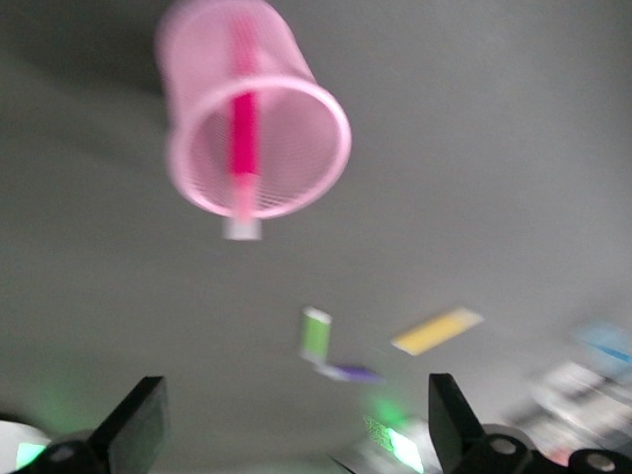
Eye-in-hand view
Q: Depth check: is the point at [248, 16] in front of the point at [428, 333] from the camera's point of view?
A: yes
Q: Is the point at [175, 210] at less than 76 centimeters from the camera?
A: yes
Q: Quick one: depth of the point at [287, 270], in centimeters?
A: Depth: 46.7 centimeters.
Q: What's the depth of the point at [2, 64] in this frame, in centimeters?
A: It's roughly 23.9 centimeters from the lens.
Q: the depth at the point at [307, 36], in centimeters?
A: Its depth is about 27.6 centimeters.
Q: distance from camera to the point at [1, 165], in centimeters?
A: That's 28.4 centimeters.
